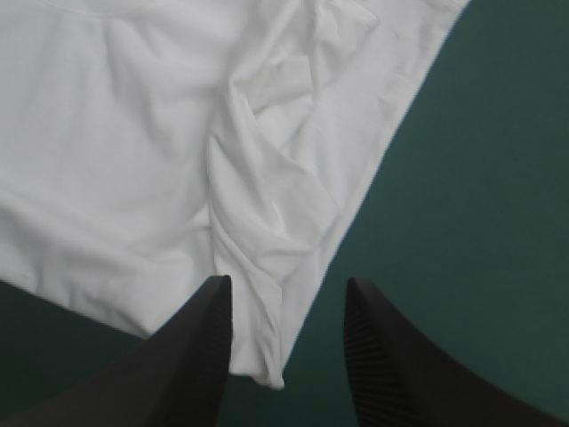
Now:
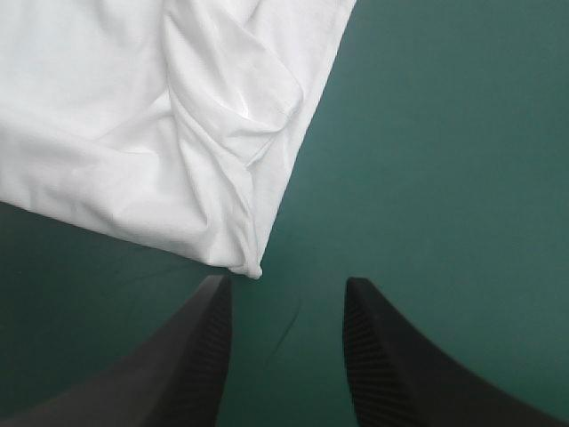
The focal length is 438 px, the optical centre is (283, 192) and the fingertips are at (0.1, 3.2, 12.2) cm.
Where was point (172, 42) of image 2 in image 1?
[216, 163]
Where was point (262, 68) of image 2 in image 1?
[301, 189]
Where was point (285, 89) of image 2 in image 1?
[322, 210]
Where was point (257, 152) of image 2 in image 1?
[289, 269]
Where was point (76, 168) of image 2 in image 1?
[113, 278]
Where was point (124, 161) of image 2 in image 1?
[159, 273]
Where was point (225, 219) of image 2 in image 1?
[252, 332]
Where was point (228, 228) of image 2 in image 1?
[255, 340]
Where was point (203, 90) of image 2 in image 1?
[241, 211]
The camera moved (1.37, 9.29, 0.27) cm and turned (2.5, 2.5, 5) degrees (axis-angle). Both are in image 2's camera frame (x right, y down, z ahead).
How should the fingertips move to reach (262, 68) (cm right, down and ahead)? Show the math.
Same point in image 1: (301, 189)
Lens distortion: small
With the camera's turn undone = (301, 189) rotated by (-2.5, -2.5, -5) degrees = (282, 207)
Shift in y = 207 - 68 = 139 px
Pixels from centre = 207 - 192 = 15 px
Depth = (focal length × move down - pixels from centre × move ahead) / shift = (438 × 9.29 - 15 × 0.27) / 139 = (4069.02 - 4.05) / 139 = 4064.97 / 139 = 29.2 cm
Right of the camera = (x - centre x) × depth / focal length = (262 - 283) × 29.2 / 438 = -1.4 cm
Down from the camera = (y - centre y) × depth / focal length = (68 - 192) × 29.2 / 438 = -8.3 cm
From the fingertips = (right, down, depth) - fingertips = (-1.4, -8.3, 29.2) - (0.1, 3.2, 12.2) = (-1.5, -11.5, 17.0) cm
Is that point where the fingertips would close? no
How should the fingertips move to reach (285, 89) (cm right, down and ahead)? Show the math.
Same point in image 1: (322, 210)
Lens distortion: small
With the camera's turn undone = (322, 210) rotated by (-2.5, -2.5, -5) degrees = (305, 226)
Shift in y = 226 - 89 = 137 px
Pixels from centre = 226 - 192 = 34 px
Depth = (focal length × move down - pixels from centre × move ahead) / shift = (438 × 9.29 - 34 × 0.27) / 137 = (4069.02 - 9.18) / 137 = 4059.84 / 137 = 29.6 cm
Right of the camera = (x - centre x) × depth / focal length = (285 - 283) × 29.6 / 438 = 0.1 cm
Down from the camera = (y - centre y) × depth / focal length = (89 - 192) × 29.6 / 438 = -7.0 cm
From the fingertips = (right, down, depth) - fingertips = (0.1, -7.0, 29.6) - (0.1, 3.2, 12.2) = (0.0, -10.2, 17.4) cm
Is that point where the fingertips would close? no
